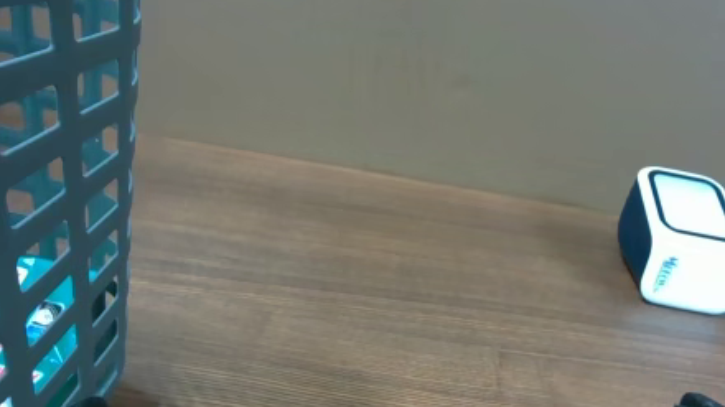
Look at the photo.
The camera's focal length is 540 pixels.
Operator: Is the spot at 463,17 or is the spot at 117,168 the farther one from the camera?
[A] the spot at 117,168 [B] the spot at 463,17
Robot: [B] the spot at 463,17
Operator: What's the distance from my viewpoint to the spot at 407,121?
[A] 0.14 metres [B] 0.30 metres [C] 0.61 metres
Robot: [C] 0.61 metres
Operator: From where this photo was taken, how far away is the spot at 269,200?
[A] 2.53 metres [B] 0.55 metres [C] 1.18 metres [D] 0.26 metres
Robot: [B] 0.55 metres
